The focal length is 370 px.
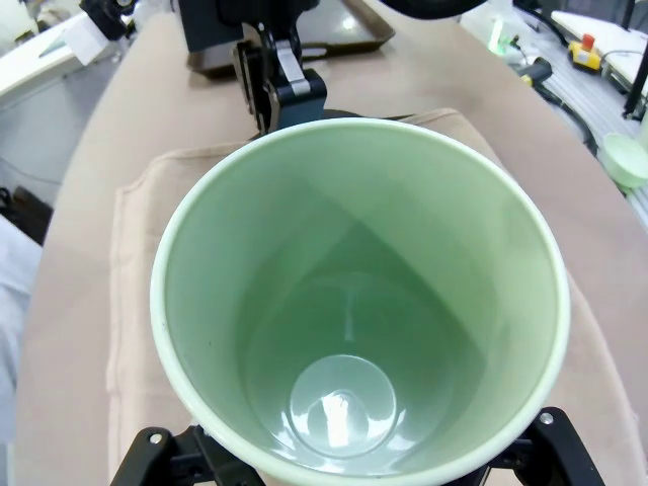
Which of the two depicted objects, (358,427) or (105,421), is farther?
(105,421)

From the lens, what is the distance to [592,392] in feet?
0.587

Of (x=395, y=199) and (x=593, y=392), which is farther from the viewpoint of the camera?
(x=593, y=392)

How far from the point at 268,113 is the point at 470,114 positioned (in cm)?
25.7

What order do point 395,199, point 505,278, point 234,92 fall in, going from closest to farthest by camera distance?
point 505,278
point 395,199
point 234,92

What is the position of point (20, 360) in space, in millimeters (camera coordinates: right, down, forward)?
(-264, 98, 231)

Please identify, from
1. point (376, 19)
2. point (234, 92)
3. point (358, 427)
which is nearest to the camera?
point (358, 427)

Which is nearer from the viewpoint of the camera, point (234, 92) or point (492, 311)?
point (492, 311)

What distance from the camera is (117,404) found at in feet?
0.699

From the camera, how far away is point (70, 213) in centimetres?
32.5

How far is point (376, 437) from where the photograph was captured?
0.520 ft

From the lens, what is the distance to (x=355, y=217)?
12.8 cm

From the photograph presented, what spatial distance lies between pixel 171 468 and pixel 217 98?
1.382 feet

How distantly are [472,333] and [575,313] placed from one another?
5.95 inches

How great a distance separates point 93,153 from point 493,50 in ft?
2.731

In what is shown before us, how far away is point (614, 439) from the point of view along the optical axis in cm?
15.7

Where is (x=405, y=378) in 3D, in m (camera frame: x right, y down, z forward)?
(0.038, 0.060, 0.162)

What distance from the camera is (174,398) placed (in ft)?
0.675

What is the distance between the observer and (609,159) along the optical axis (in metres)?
0.473

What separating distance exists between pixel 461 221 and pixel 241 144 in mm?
272

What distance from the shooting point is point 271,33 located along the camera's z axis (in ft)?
0.610

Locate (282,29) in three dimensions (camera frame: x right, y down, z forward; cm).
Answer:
(-2.3, -12.6, 18.5)

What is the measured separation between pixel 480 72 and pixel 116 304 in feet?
1.625
